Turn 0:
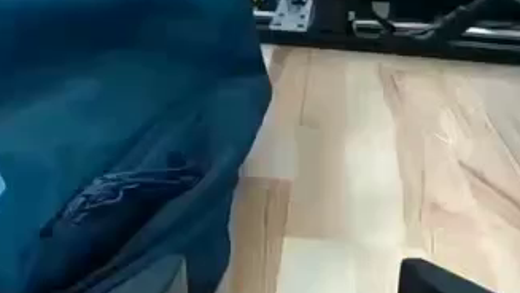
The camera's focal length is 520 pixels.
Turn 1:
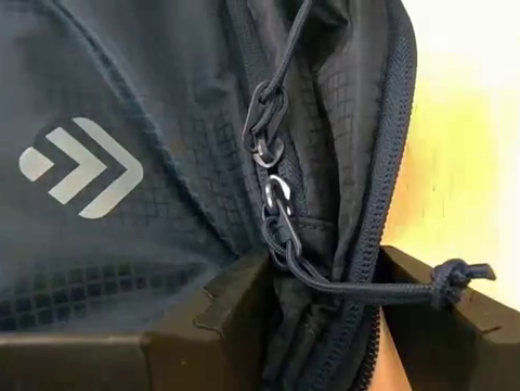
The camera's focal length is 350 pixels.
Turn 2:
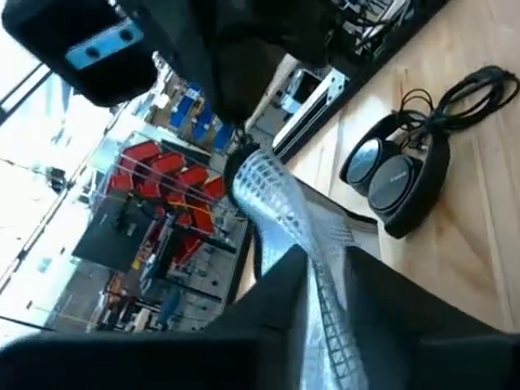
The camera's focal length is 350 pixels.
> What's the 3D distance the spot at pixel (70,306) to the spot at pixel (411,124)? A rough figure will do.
179 inches
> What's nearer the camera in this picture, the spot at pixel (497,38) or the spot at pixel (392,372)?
The spot at pixel (392,372)
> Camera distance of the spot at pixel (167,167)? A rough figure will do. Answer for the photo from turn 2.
192 inches
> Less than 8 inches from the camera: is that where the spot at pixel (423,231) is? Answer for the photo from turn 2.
No
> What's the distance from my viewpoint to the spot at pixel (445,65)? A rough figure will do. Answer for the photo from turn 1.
5 inches
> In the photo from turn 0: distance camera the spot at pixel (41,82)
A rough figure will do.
14 inches
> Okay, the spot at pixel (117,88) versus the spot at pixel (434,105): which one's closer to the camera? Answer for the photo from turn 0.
The spot at pixel (117,88)
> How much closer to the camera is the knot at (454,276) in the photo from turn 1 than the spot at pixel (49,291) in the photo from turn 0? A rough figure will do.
5 inches
